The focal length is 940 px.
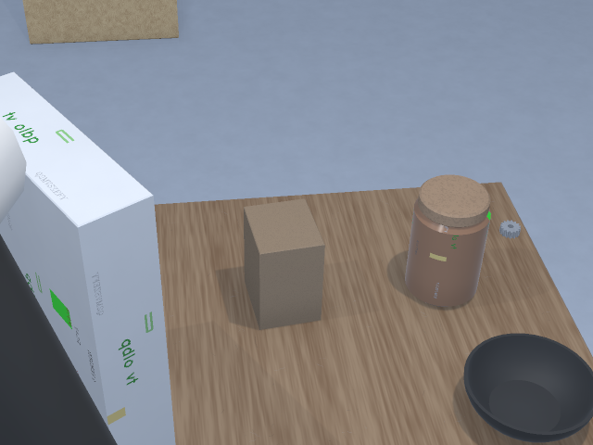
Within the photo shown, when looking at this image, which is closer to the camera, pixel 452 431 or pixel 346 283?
pixel 452 431

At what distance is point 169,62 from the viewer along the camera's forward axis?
2.879m

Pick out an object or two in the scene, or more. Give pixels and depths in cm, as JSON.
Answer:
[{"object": "gear", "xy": [510, 229], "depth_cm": 104.0}, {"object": "box", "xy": [283, 263], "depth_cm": 87.4}]

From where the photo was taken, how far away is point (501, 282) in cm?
98.4

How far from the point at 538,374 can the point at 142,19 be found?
2.322 metres

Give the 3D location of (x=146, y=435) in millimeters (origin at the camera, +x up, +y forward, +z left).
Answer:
(-161, 714, 113)

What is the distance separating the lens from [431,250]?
35.72 inches

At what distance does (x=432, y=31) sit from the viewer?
10.103ft

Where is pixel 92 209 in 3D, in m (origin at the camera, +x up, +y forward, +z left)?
(0.008, 0.578, 0.125)

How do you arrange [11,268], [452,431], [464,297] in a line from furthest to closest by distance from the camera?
[464,297], [452,431], [11,268]

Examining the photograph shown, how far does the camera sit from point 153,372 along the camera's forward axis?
0.681 m

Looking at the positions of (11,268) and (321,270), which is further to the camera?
(321,270)

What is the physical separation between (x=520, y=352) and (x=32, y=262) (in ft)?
1.494

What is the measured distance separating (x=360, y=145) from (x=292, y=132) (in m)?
0.194

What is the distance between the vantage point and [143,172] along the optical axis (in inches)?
95.46

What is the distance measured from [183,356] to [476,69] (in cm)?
219.1

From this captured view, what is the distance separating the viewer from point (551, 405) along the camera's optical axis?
0.849 meters

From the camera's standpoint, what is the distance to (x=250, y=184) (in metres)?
2.398
